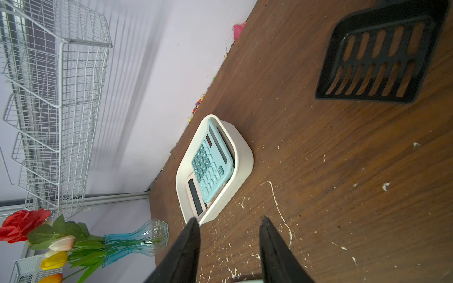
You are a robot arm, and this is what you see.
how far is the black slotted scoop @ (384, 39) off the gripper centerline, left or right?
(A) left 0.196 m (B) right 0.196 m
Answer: B
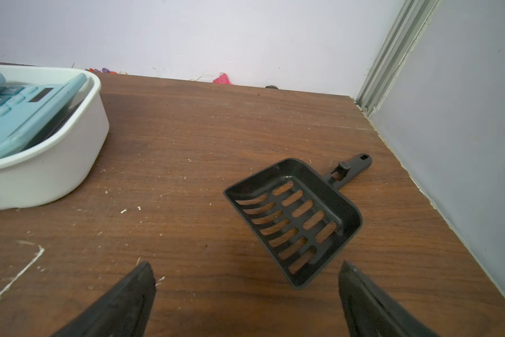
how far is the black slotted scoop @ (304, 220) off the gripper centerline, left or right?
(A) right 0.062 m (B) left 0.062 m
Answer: A
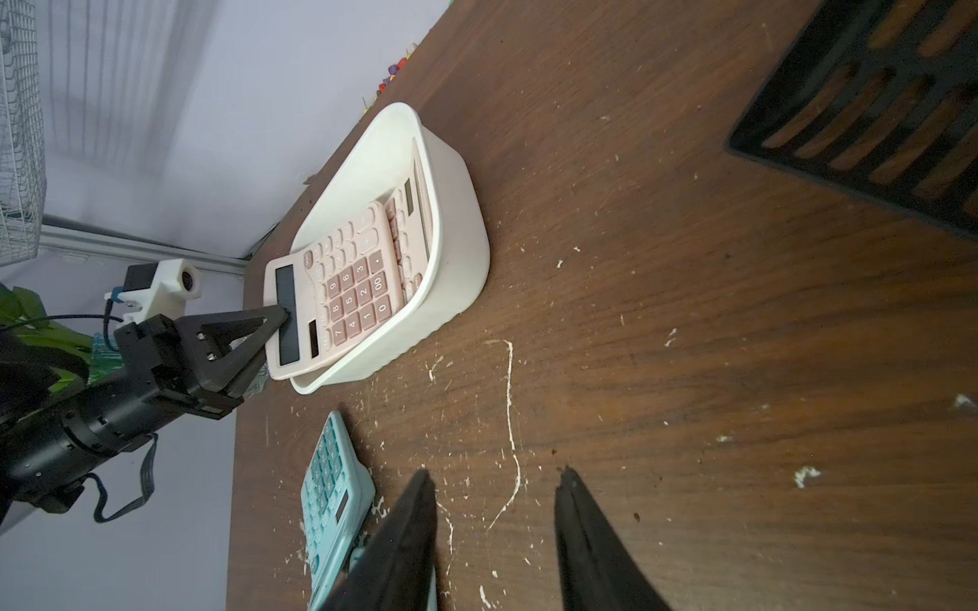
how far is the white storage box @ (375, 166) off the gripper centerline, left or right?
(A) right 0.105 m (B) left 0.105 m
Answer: B
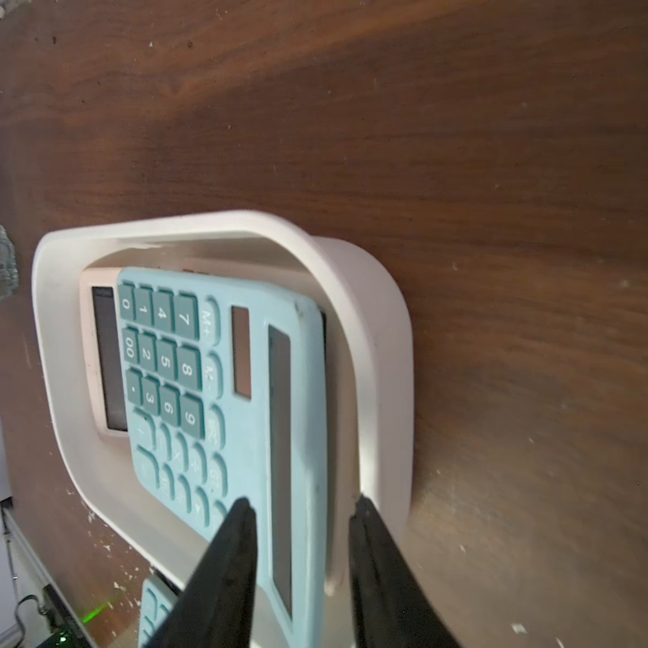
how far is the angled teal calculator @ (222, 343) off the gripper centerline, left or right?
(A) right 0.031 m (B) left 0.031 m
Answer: B
